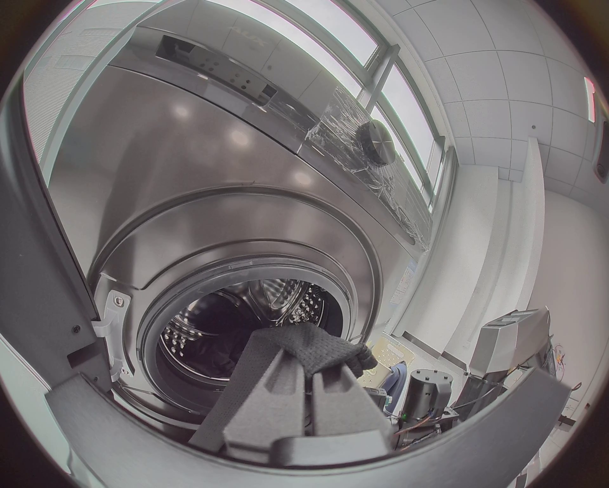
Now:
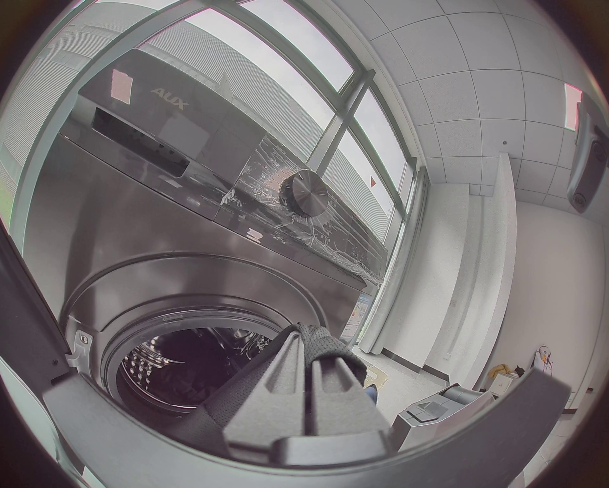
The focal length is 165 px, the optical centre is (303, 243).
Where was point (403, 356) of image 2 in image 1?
[423, 341]
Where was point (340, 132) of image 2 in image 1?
[369, 107]
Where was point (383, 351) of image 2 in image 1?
[405, 334]
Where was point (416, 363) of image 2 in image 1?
[436, 349]
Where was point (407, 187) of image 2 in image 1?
[436, 167]
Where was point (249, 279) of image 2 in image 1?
[321, 226]
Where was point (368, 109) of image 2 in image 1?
[395, 84]
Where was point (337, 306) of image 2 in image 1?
[392, 267]
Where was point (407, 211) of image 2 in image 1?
[435, 192]
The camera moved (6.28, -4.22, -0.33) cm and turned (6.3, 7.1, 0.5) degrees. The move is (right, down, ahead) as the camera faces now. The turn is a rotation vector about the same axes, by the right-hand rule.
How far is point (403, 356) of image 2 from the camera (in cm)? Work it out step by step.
Same point in image 1: (423, 341)
Lens distortion: too large to triangulate
Depth by eye ≈ 164.7 cm
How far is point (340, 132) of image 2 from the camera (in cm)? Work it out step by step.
Same point in image 1: (369, 107)
Lens distortion: too large to triangulate
Depth by eye ≈ 107.5 cm
